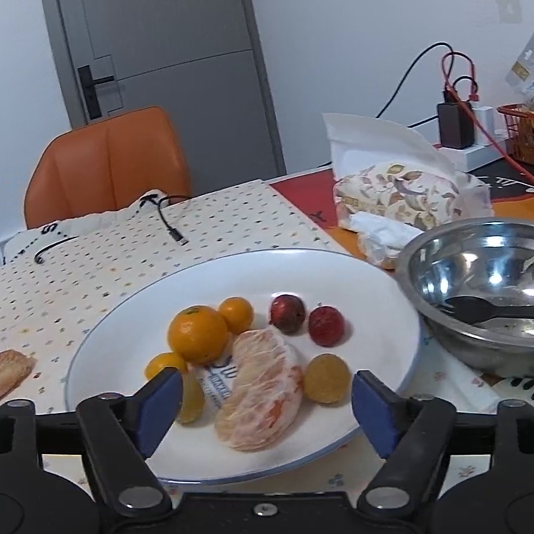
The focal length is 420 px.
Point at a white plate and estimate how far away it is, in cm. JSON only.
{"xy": [377, 310], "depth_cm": 24.6}
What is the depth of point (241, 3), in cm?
158.4
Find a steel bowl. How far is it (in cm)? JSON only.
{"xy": [514, 265], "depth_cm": 25.1}
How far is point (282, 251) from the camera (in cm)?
31.3
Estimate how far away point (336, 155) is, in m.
0.399
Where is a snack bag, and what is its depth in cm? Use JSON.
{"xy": [394, 198], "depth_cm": 35.6}
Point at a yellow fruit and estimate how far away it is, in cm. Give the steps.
Position in the image: (328, 379)
Edges: (327, 353), (327, 404)
Size in pixels = 404 − 353 = 51 px
Physical size ≈ 2.7 cm
Distance = focal length × physical size ÷ size in pixels = 420 × 2.7 ÷ 51 = 22.2 cm
